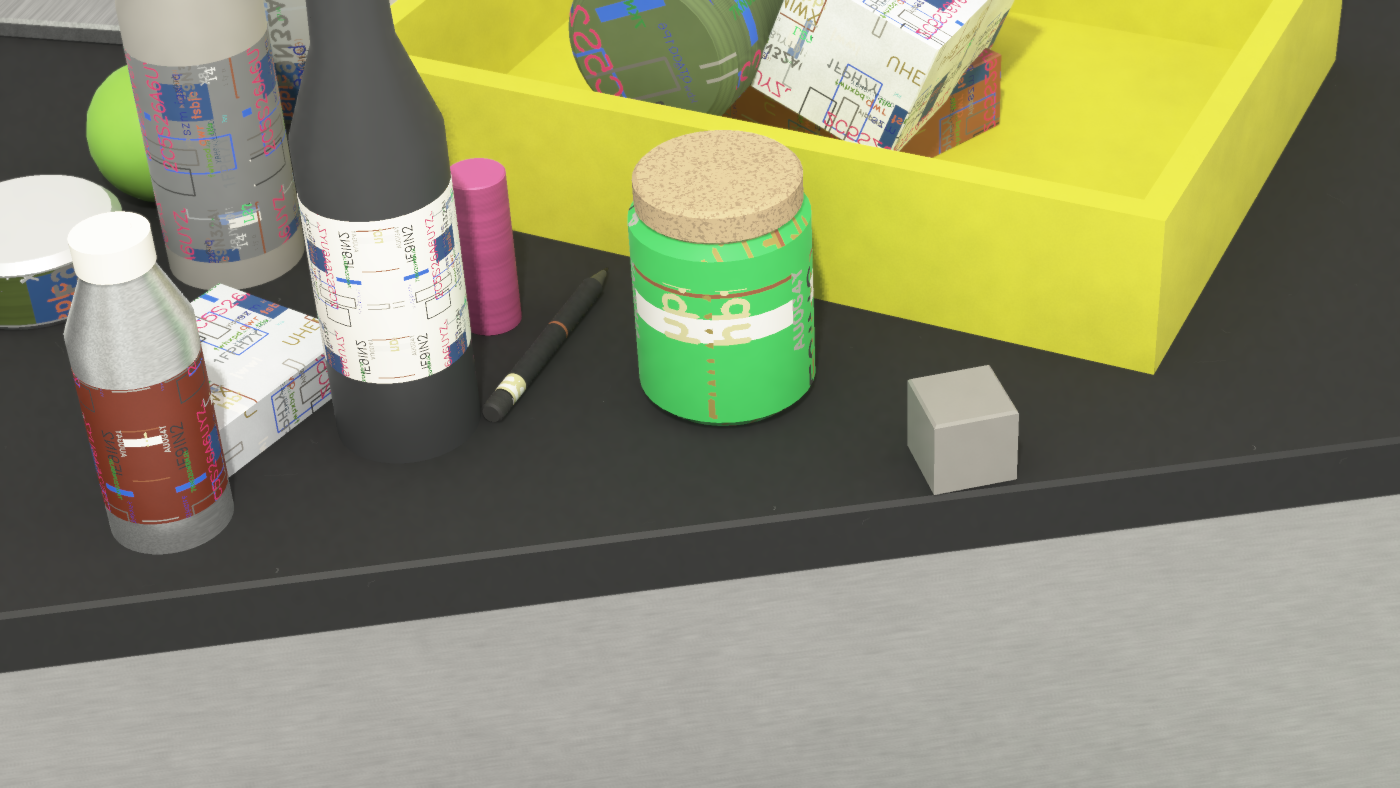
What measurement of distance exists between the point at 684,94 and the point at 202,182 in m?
0.217

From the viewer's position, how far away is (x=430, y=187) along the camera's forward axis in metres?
0.916

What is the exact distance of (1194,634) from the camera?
1929mm

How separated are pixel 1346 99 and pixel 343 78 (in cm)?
54.0

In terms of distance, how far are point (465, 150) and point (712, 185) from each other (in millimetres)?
202

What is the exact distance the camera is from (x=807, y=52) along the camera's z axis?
42.20 inches

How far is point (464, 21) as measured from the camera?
3.910 ft

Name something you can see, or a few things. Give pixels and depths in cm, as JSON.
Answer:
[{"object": "block", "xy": [962, 429], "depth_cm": 92.6}, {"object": "bottle", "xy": [144, 391], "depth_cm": 89.2}]

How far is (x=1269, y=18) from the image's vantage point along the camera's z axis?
3.595 feet

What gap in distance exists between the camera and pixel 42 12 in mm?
1308

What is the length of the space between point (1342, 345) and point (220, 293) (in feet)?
1.578

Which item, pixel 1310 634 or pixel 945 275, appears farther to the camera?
pixel 1310 634

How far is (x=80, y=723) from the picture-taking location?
190.8 cm

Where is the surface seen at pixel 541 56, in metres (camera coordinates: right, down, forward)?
(-0.083, -0.177, 1.256)

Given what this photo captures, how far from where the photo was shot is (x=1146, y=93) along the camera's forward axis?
1.192 meters

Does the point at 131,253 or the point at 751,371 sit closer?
the point at 131,253

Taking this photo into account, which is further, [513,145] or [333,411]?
[513,145]

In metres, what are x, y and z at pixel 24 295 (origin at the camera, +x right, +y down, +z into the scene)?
(-0.298, -0.043, 1.057)
